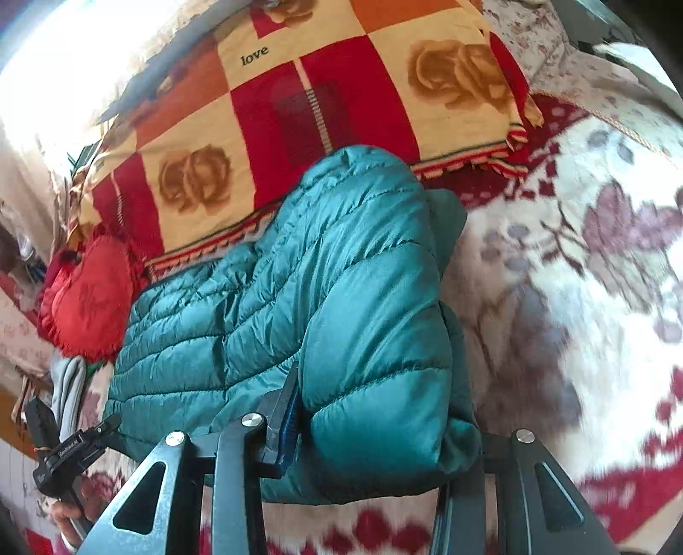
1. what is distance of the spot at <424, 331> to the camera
about 3.0 inches
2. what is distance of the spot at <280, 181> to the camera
about 15.8 inches
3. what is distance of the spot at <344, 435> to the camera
about 3.0 inches
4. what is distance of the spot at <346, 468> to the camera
about 3.0 inches
